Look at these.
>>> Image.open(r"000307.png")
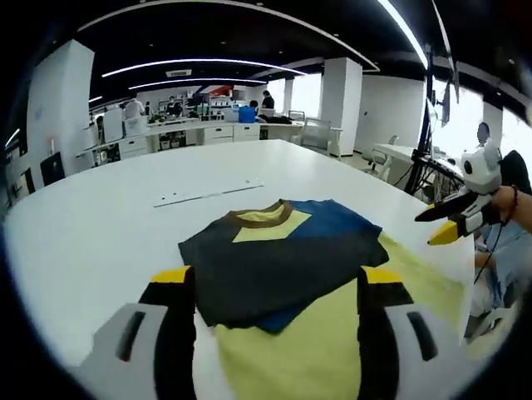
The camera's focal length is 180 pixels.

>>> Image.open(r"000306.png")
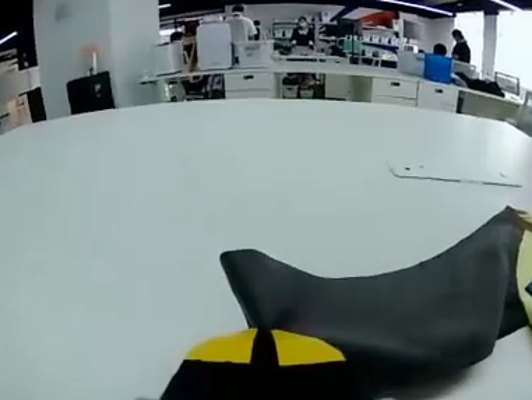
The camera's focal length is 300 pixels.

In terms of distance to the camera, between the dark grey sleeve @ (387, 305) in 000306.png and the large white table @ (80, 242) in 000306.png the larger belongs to the large white table.
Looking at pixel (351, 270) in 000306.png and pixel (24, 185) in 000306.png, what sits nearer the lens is pixel (351, 270) in 000306.png.
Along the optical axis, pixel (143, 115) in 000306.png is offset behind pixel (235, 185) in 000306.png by 18.4 inches.
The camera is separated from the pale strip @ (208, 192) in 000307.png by 16.3 inches.
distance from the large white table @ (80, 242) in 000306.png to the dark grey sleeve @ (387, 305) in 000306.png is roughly 13.5 inches
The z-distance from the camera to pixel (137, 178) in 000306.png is 18.5 inches.
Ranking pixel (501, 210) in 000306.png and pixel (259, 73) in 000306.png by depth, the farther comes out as pixel (259, 73) in 000306.png.
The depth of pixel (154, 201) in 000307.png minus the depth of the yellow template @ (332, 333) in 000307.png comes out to 8.5 inches.
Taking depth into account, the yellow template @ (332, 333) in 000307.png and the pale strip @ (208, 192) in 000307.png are 15.3 inches apart.
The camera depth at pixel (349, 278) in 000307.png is 8.3 inches.
